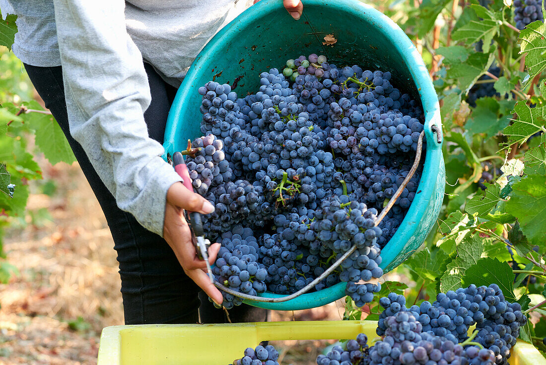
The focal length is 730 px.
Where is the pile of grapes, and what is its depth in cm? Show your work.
Pixel: (305, 176)
Edges: (228, 308), (368, 71)
Apparent size = √((368 - 228)² + (308 - 71)²) = 275 px
Physical size ≈ 36.6 cm
Distance from the camera = focal length · physical size / apparent size = 730 · 36.6 / 275 = 97.2 cm
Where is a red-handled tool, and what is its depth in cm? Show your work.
Pixel: (193, 216)
Edges: (176, 152), (213, 282)
Apparent size = √((213 - 176)² + (282 - 152)²) = 135 px
Physical size ≈ 16.1 cm
Distance from the camera = focal length · physical size / apparent size = 730 · 16.1 / 135 = 87.1 cm
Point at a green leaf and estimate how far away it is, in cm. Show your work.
Pixel: (49, 136)
Edges: (28, 103), (67, 163)
Apparent size = √((67 - 28)² + (163 - 103)²) = 72 px
Physical size ≈ 14.3 cm
Distance from the camera = focal length · physical size / apparent size = 730 · 14.3 / 72 = 145.0 cm
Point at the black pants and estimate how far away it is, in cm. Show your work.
Pixel: (134, 240)
Edges: (59, 68), (184, 321)
Apparent size = √((184 - 59)² + (321 - 68)²) = 282 px
Physical size ≈ 39.5 cm
Distance from the camera = focal length · physical size / apparent size = 730 · 39.5 / 282 = 102.3 cm
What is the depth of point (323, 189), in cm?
99.1
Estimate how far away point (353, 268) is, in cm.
87.4
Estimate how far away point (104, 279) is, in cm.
199.8
